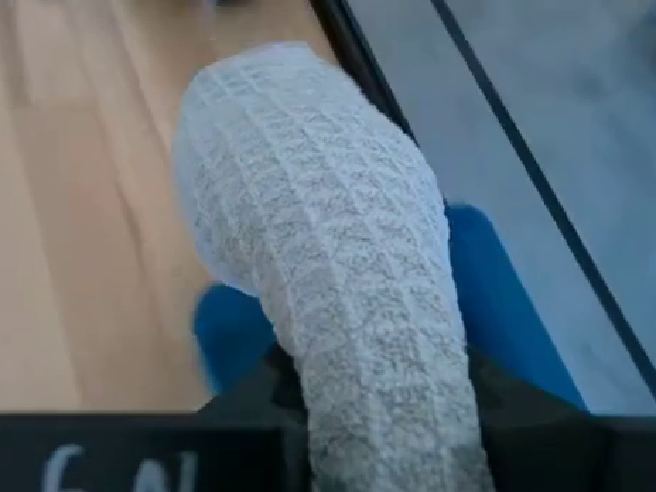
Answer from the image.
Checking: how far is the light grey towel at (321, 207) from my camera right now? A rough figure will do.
From where the picture was taken, the light grey towel at (321, 207) is about 8 centimeters away.
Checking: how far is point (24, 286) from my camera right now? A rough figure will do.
From where the picture was taken, point (24, 286) is about 24 centimeters away.
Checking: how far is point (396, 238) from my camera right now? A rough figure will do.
From where the picture was taken, point (396, 238) is about 8 centimeters away.
